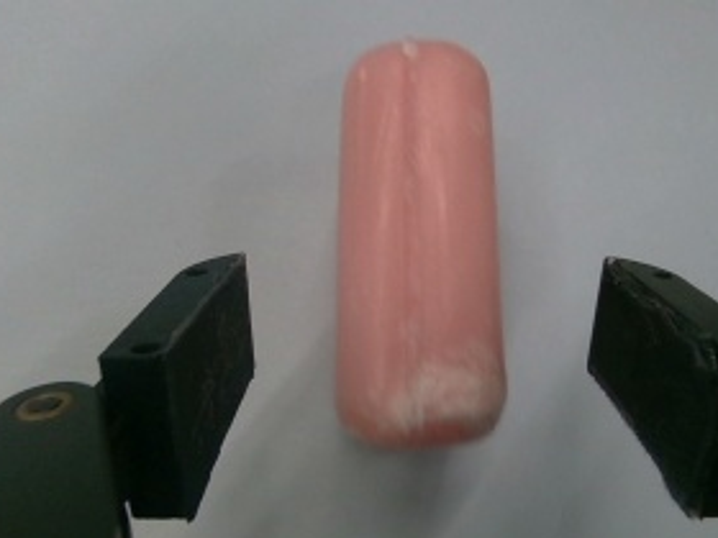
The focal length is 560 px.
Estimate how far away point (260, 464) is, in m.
0.138
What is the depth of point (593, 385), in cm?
14.8
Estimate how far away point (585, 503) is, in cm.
14.1
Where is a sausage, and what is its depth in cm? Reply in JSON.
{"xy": [419, 242], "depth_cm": 9.6}
